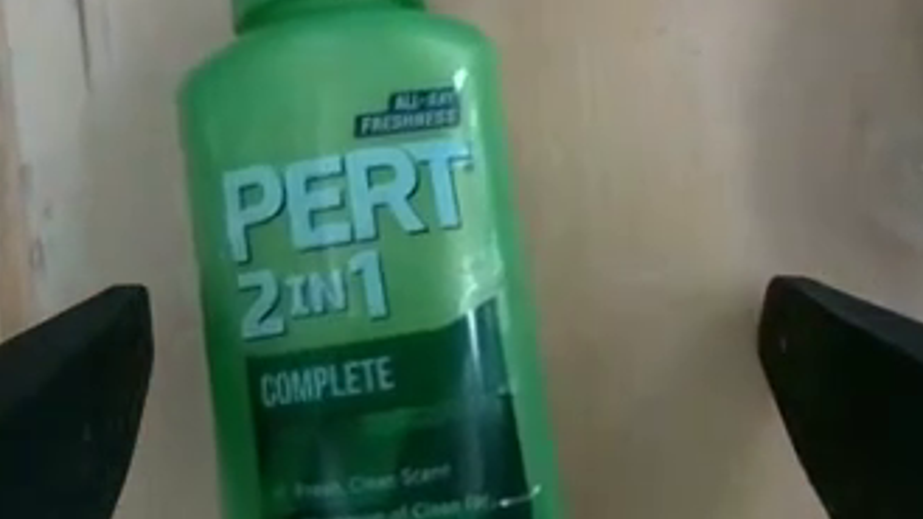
> Which way should I jog the tool to line it up with the green bottle at (374,309), left or right? Tell me briefly.
For the green bottle at (374,309), it's left.
> Report the depth value at the green bottle at (374,309). Tell me briefly.
The green bottle at (374,309) sits about 9 cm away.
